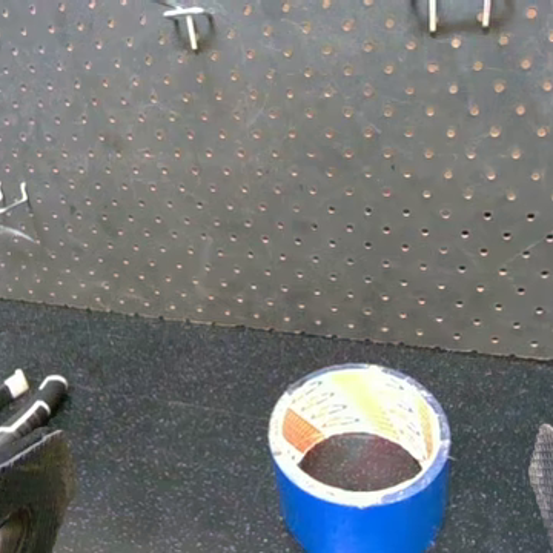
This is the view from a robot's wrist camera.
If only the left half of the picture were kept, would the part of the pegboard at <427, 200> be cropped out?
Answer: yes
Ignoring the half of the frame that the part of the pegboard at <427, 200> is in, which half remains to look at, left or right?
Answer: left
